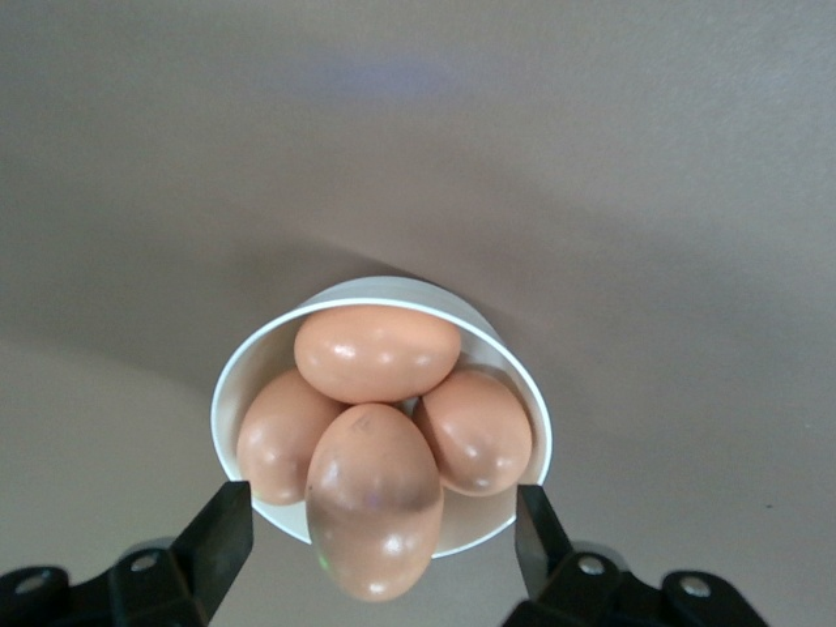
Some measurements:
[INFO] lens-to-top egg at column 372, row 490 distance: 152 mm
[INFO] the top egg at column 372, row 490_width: 43 mm
